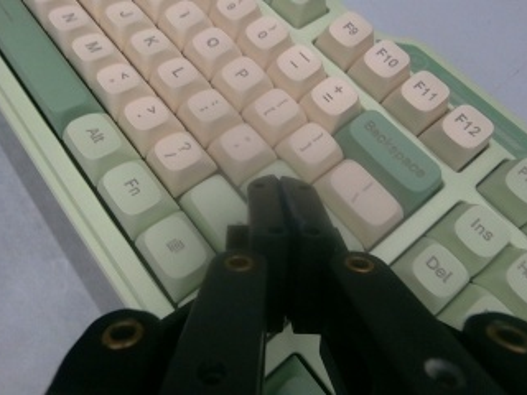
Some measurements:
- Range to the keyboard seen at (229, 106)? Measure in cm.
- about 12.6 centimeters
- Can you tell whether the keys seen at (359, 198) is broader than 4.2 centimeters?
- nope
